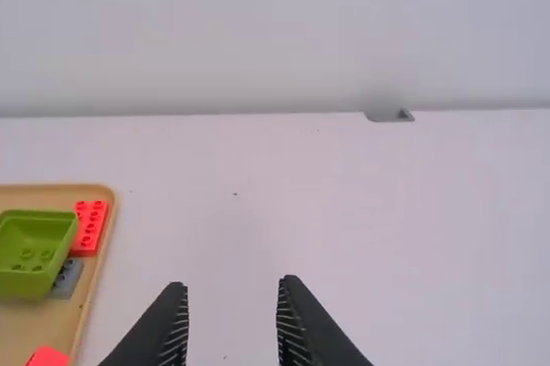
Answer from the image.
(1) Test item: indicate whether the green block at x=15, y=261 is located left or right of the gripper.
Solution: left
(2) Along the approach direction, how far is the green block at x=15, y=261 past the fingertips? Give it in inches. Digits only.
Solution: 6.2
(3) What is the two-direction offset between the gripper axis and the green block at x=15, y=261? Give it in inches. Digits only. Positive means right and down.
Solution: [-6.3, 5.0]
